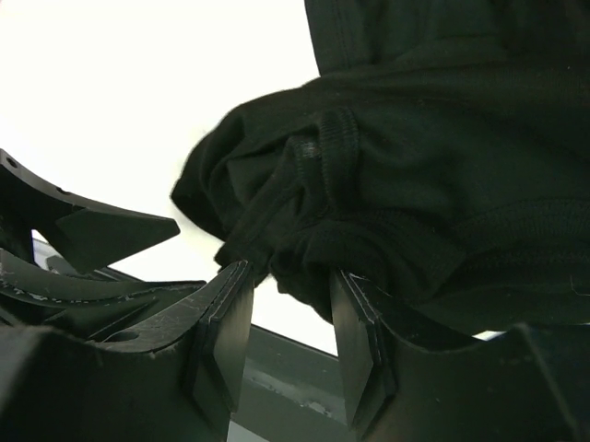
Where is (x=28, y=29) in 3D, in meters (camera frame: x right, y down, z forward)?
(-0.268, -0.192, 0.363)

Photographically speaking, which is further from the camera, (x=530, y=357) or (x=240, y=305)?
(x=240, y=305)

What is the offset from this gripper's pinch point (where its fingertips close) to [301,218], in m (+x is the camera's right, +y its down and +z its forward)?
(0.007, -0.019, 0.016)

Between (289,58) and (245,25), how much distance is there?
0.041 meters

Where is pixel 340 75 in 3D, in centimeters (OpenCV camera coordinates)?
(2.4, -7.3, 18.3)

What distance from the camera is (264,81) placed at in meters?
0.249

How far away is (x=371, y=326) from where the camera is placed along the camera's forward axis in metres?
0.087

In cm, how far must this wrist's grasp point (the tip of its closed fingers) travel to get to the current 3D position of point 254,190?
6.1

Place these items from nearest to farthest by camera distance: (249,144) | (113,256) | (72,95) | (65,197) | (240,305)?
(240,305), (249,144), (65,197), (113,256), (72,95)

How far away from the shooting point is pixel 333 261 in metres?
0.136

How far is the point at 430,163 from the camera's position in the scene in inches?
5.44

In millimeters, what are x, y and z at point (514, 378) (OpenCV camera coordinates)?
(24, 17, 39)

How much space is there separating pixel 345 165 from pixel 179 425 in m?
0.108

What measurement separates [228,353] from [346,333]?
4.2 centimetres

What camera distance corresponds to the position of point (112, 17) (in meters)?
0.302

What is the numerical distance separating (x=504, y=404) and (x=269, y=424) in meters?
0.367

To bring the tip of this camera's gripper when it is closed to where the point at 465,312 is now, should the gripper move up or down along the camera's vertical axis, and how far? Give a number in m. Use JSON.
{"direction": "down", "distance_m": 0.025}

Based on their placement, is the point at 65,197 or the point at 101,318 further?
the point at 65,197

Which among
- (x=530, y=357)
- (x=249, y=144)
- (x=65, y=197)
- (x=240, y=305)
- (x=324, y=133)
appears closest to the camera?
(x=530, y=357)

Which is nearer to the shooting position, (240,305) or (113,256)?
(240,305)

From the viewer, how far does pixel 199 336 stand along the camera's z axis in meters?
0.075

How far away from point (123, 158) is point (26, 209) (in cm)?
13.8

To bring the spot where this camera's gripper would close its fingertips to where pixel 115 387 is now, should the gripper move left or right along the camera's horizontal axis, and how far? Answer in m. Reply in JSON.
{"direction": "left", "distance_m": 0.018}

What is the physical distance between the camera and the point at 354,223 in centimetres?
14.7

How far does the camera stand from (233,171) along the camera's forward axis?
0.202 meters

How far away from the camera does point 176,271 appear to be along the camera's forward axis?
0.358 m

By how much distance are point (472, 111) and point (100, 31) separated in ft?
1.053
